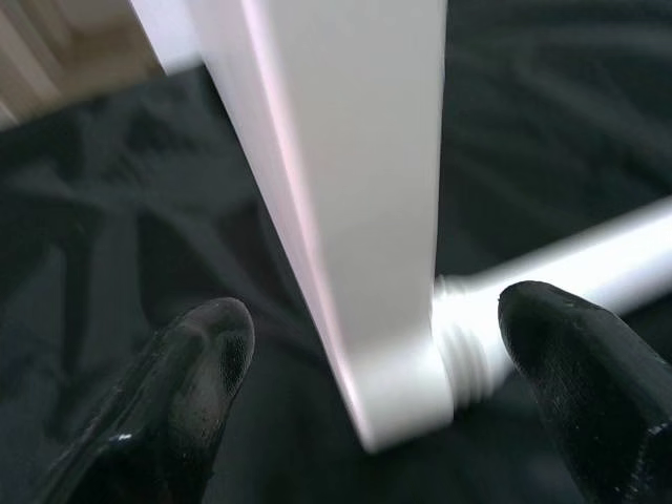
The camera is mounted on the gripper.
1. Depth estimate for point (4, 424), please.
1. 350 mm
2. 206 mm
2
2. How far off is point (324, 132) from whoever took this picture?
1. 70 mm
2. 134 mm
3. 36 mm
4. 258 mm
1
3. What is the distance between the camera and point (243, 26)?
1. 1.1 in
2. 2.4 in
2
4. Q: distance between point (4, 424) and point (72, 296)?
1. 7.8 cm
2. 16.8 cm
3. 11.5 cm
1
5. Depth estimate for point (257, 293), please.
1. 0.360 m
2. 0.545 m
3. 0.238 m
3
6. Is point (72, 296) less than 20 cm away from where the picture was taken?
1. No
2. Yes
1
